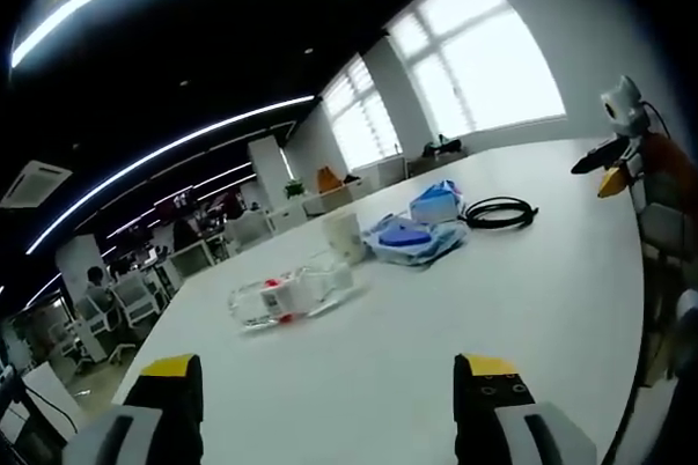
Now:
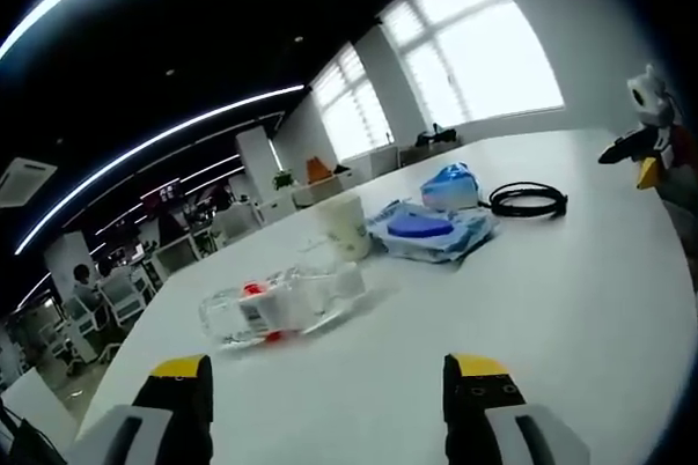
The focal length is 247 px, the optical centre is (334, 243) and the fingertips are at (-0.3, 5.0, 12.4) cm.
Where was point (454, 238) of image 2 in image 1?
[426, 246]
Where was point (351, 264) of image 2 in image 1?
[343, 264]
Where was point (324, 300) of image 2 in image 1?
[324, 291]
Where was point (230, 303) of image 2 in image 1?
[254, 293]
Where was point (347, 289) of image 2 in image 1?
[341, 284]
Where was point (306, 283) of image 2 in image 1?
[311, 279]
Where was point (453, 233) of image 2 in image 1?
[429, 242]
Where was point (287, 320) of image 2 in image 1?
[296, 306]
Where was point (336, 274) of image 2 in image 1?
[333, 272]
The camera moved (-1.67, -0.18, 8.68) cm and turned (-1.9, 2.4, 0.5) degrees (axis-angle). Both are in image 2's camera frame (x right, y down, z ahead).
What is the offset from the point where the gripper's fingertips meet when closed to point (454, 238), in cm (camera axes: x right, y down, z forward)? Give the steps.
Same point in image 1: (426, 246)
Lens distortion: too large to triangulate
Depth by eye ≈ 24.6 cm
Right of the camera ≈ 13.1 cm
Down from the camera ≈ -0.5 cm
From the fingertips = (right, down, depth) - fingertips = (13.1, -0.5, 24.6) - (-0.3, 5.0, 12.4) = (13.4, -5.5, 12.2) cm
Between the fingers? no
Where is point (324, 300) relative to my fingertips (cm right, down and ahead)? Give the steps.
Same point in image 1: (324, 291)
Lens distortion: small
Corrected for the turn = (324, 291) rotated by (1.9, -2.4, -0.5) degrees = (314, 283)
Shift in y = 283 - 300 = -17 px
Pixels from centre = 283 - 243 = 40 px
Depth = (focal length * move down - pixels from centre * move ahead) / shift = (247 * (-0.18) - 40 * 8.68) / (-17) = (-44.46 - 347.2) / (-17) = -391.66 / (-17) = 23.0 cm
Right of the camera = (x - centre x) * depth / focal length = (324 - 334) * 23.0 / 247 = -0.9 cm
Down from the camera = (y - centre y) * depth / focal length = (300 - 243) * 23.0 / 247 = 5.3 cm
From the fingertips = (right, down, depth) - fingertips = (-0.9, 5.3, 23.0) - (-0.3, 5.0, 12.4) = (-0.6, 0.3, 10.6) cm
Between the fingers? no
